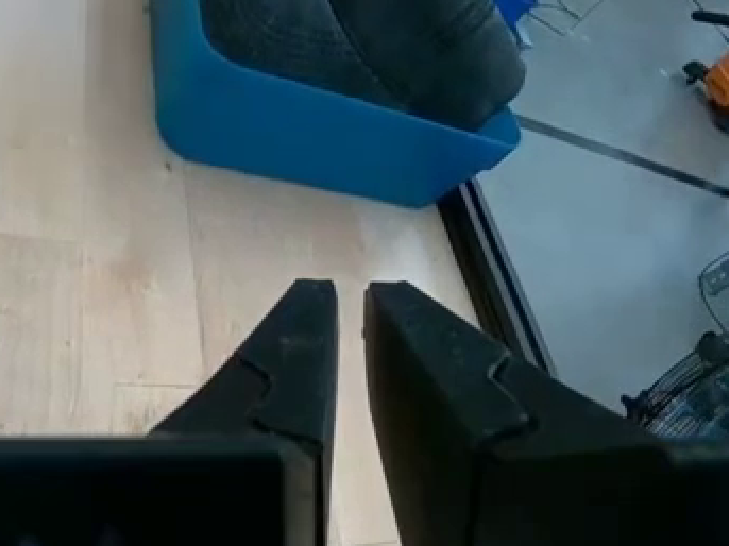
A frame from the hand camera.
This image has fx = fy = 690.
Query: The blue bin @ (251, 122) sideways from the fingers: how far? Answer in inches. Use signs: + is right.
Result: -1.0
Query: The blue bin @ (251, 122) — how far ahead of the fingertips along the approach axis? Answer in inches.
Result: 8.4
Query: whats the distance to the grey hat from the gripper fingers
Answer in inches.
Result: 11.2
